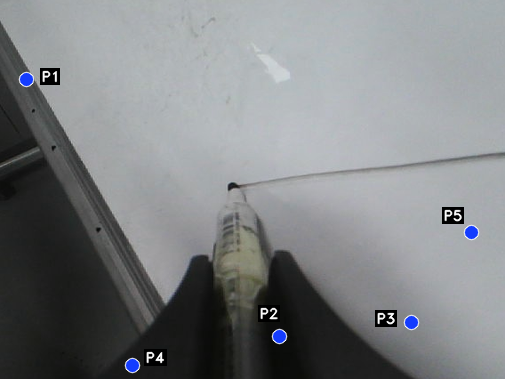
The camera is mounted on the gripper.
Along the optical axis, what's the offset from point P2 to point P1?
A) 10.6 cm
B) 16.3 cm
B

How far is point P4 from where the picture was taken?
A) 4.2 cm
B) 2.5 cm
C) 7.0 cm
C

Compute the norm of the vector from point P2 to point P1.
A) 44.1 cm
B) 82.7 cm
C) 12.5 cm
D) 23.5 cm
D

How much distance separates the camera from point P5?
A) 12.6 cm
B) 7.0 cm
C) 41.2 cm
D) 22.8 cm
A

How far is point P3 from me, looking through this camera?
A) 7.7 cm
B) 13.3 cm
B

